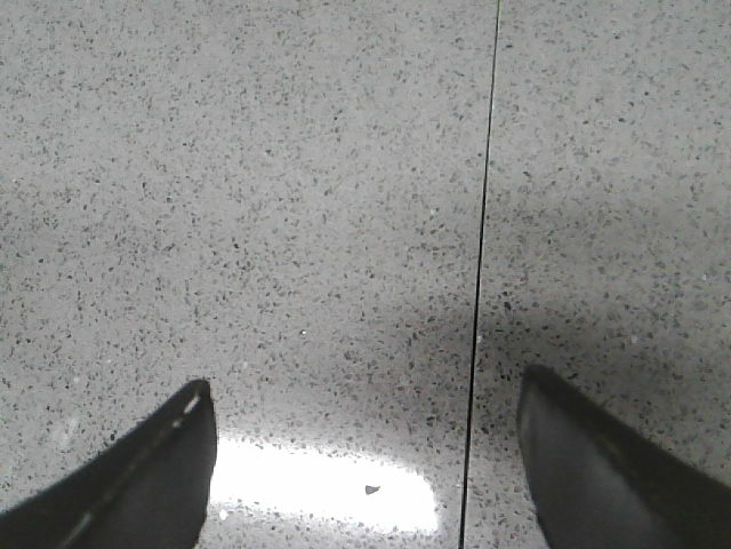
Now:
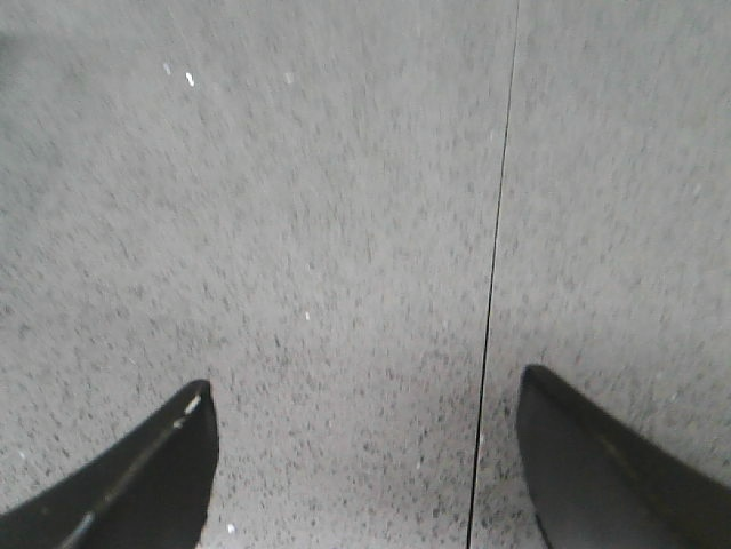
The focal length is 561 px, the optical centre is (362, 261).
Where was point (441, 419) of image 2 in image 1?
[431, 320]
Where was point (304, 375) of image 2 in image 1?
[270, 281]
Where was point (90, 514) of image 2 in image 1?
on the gripper
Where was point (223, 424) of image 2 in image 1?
[180, 340]
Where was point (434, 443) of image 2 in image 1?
[425, 346]
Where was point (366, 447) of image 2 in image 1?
[347, 355]
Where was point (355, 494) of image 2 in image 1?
[338, 408]
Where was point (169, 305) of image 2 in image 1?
[104, 210]
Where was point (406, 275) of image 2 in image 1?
[383, 155]
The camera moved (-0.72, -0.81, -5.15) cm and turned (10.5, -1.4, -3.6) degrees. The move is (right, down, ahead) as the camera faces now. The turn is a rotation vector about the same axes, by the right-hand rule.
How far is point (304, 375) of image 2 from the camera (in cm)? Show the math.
Match in image 1: (270, 281)
Lens distortion: small
Without the rotation = (270, 281) rotated by (-10.5, 1.4, 3.6) degrees = (278, 380)
Parallax in x = 278 - 304 = -26 px
Pixels from centre = 278 - 362 = -84 px
Depth = (focal length · move right - pixels from centre · move ahead) / parallax = (561 · (-0.72) - (-84) · (-5.15)) / (-26) = (-403.92 - 432.6) / (-26) = -836.52 / (-26) = 32.2 cm
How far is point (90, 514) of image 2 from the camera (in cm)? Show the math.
Match in image 1: it moves with the camera, so can't triangulate
Estimated depth ≈ 6.9 cm
